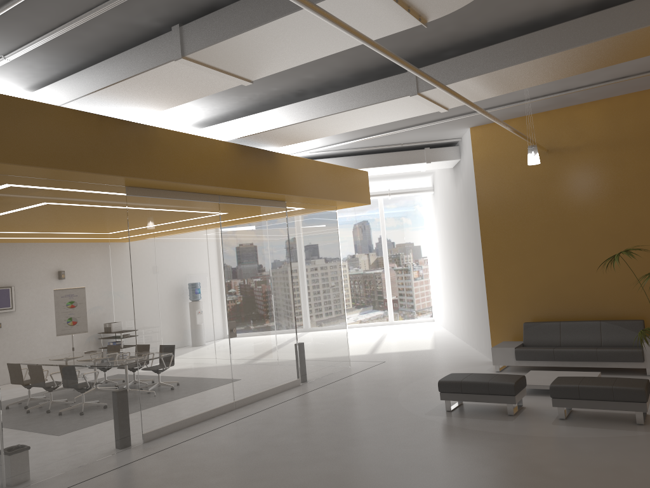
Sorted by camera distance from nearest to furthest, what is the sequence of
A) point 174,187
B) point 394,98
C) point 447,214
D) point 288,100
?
point 394,98, point 174,187, point 288,100, point 447,214

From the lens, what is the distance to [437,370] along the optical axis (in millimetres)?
10288

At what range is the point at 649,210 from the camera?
9.28 m

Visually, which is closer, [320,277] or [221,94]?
[221,94]

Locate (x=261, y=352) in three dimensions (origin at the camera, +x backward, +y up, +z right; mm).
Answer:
(-9217, -1783, -1034)

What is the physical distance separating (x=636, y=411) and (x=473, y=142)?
239 inches

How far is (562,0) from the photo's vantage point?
5715 mm

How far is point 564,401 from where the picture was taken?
258 inches

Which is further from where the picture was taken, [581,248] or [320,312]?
[320,312]

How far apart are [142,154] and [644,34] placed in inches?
225

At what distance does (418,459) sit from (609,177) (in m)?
6.43

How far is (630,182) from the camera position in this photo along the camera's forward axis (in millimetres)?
9428

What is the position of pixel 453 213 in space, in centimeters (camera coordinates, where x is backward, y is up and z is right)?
(-1349, 72, 308)

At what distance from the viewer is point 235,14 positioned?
196 inches

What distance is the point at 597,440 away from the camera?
579cm

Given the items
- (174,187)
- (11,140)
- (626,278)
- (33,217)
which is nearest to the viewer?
(11,140)

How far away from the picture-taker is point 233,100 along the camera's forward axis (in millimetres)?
8025

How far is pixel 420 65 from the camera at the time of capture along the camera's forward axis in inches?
286

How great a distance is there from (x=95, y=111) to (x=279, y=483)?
15.5ft

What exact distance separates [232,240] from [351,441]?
3.79 meters

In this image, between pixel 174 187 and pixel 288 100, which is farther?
pixel 288 100

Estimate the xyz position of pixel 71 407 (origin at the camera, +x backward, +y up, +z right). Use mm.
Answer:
(-6370, -1850, -2870)

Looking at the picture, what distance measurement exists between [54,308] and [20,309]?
378mm
